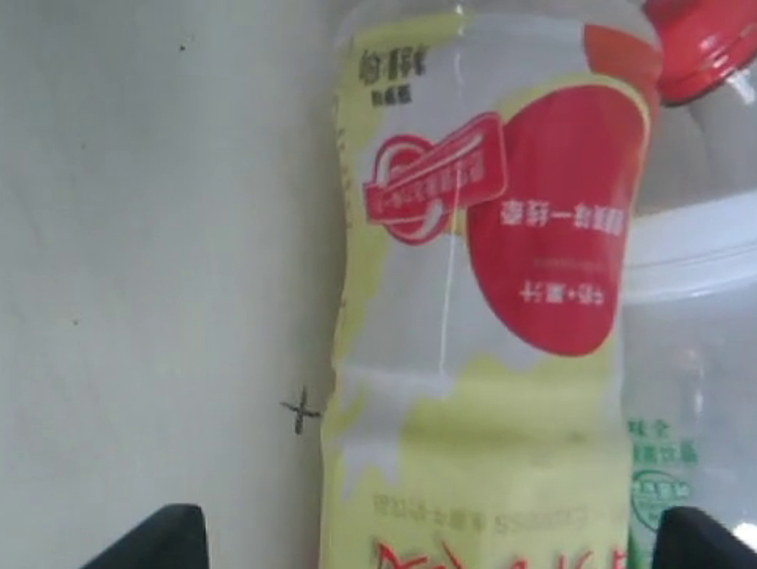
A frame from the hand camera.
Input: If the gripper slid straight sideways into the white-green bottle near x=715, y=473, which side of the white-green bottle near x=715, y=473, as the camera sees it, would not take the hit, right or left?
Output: right
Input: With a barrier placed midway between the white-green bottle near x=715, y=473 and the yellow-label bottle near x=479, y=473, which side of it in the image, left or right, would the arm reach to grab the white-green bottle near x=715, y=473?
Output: right
